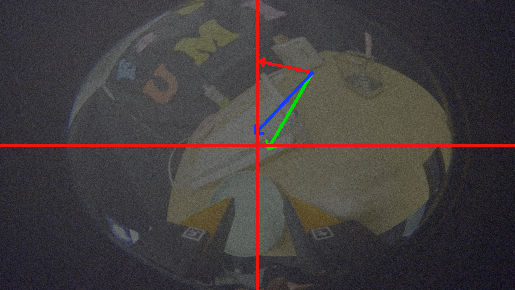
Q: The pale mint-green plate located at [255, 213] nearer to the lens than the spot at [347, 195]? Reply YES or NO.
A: NO
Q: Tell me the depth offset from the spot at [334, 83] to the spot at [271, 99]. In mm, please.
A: approx. 114 millimeters
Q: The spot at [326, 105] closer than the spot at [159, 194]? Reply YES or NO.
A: YES
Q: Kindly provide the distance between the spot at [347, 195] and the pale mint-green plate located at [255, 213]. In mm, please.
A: approx. 152 millimeters
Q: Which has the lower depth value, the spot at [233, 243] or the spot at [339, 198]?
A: the spot at [339, 198]
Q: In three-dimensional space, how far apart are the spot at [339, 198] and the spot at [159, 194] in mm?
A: approx. 1031 millimeters
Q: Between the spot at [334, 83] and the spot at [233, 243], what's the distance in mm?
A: approx. 491 millimeters
